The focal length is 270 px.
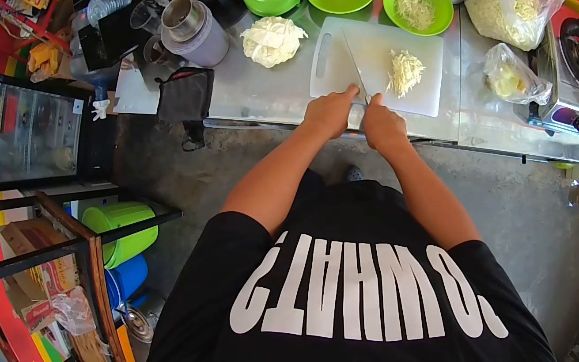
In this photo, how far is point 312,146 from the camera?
43.7 centimetres

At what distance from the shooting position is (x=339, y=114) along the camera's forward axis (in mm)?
492

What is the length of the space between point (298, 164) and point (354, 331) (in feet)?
0.869

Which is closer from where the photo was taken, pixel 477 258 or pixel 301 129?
pixel 477 258

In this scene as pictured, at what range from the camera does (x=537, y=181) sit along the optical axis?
43.76 inches

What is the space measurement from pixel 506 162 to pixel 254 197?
150.8 cm

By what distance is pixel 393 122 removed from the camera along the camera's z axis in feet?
1.526

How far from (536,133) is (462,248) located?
50.2 centimetres

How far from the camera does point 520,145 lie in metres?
0.505

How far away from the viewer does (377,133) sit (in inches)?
18.37

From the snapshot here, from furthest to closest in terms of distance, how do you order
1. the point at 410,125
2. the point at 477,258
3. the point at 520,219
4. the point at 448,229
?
the point at 520,219 → the point at 410,125 → the point at 448,229 → the point at 477,258

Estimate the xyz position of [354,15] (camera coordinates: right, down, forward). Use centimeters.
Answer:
(14.3, -40.6, 56.4)

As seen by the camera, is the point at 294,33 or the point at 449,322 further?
the point at 294,33

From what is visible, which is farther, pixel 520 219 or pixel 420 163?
pixel 520 219

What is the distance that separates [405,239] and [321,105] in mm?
287

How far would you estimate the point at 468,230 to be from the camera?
0.334m

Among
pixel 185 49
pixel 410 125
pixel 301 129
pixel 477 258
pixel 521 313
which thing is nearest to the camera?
pixel 521 313

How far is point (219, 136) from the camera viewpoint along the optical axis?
1473mm

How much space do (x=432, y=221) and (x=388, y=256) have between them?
0.368ft

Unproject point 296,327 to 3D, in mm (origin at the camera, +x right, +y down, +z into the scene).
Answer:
(-1, 124, 207)

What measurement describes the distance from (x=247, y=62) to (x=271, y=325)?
59.2 cm

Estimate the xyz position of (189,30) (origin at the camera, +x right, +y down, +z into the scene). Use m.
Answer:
(-0.232, -0.302, 0.484)

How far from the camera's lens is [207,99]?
635 mm
